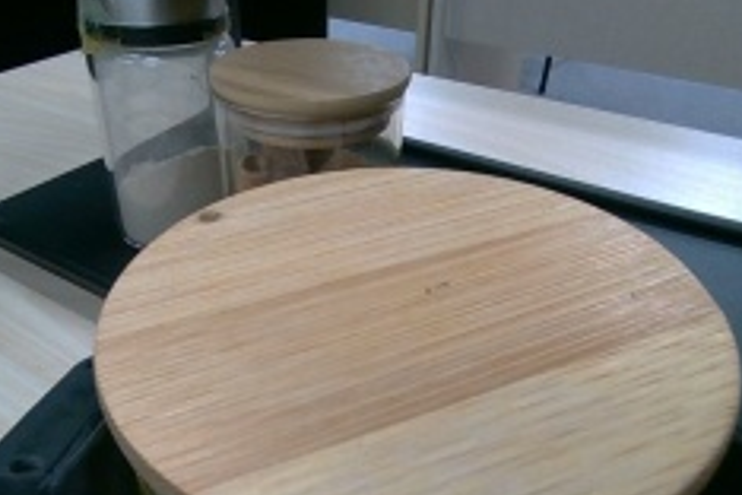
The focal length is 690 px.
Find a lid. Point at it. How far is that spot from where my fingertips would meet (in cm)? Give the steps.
Where the fingertips would meet: at (380, 379), depth ≈ 11.2 cm
Lid: at (413, 356), depth ≈ 7.8 cm
Forward = object depth - fingertip depth = 7.8 - 11.2 = -3.4 cm
Right of the fingertips ≈ 0.1 cm
Down from the fingertips ≈ -0.5 cm
Distance = √(forward² + right² + down²) = √((-3.4)² + 0.1² + (-0.5)²) = 3.4 cm
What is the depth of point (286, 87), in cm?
24.9
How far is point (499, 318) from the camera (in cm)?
8.3
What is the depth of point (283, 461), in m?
0.066
